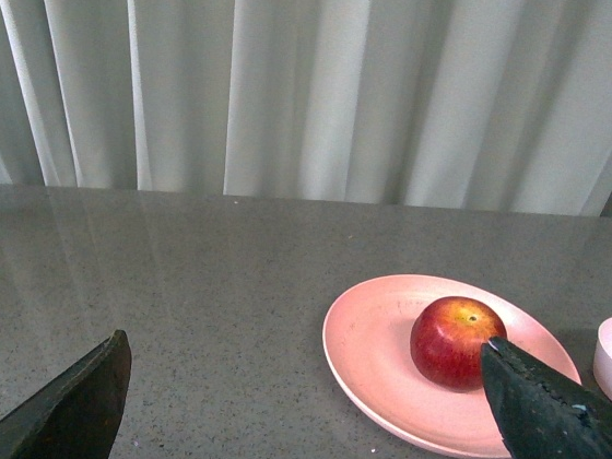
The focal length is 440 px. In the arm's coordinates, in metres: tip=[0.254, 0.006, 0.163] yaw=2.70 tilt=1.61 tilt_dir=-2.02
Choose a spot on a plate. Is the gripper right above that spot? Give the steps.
Plate: at (367, 325)
Where the gripper would land: below the picture
Offset right in the picture ≈ 0.110 m
Offset up in the picture ≈ 0.291 m
Picture right, in the arm's axes = (cos(yaw), sin(yaw)) = (cos(2.70), sin(2.70)) = (-0.904, 0.427)
Picture up, in the arm's axes = (-sin(yaw), cos(yaw)) = (-0.427, -0.904)
Move = offset right · picture right + offset up · picture up = 0.110 · (-0.904, 0.427) + 0.291 · (-0.427, -0.904) = (-0.224, -0.216) m
New position = tip + move = (0.254, 0.006) + (-0.224, -0.216) = (0.030, -0.210) m
Distance to move = √((-0.224)² + (-0.216)²) = 0.311 m
Lined up (within 0.02 m)? 0.311 ≥ 0.02, so no
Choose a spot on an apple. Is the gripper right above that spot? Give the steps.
Apple: at (450, 330)
Where the gripper would land: below the picture
Offset right in the picture ≈ 0.155 m
Offset up in the picture ≈ 0.211 m
Picture right, in the arm's axes = (cos(yaw), sin(yaw)) = (cos(2.70), sin(2.70)) = (-0.904, 0.427)
Picture up, in the arm's axes = (-sin(yaw), cos(yaw)) = (-0.427, -0.904)
Move = offset right · picture right + offset up · picture up = 0.155 · (-0.904, 0.427) + 0.211 · (-0.427, -0.904) = (-0.230, -0.125) m
New position = tip + move = (0.254, 0.006) + (-0.230, -0.125) = (0.024, -0.119) m
Distance to move = √((-0.230)² + (-0.125)²) = 0.262 m
Lined up (within 0.02 m)? 0.262 ≥ 0.02, so no
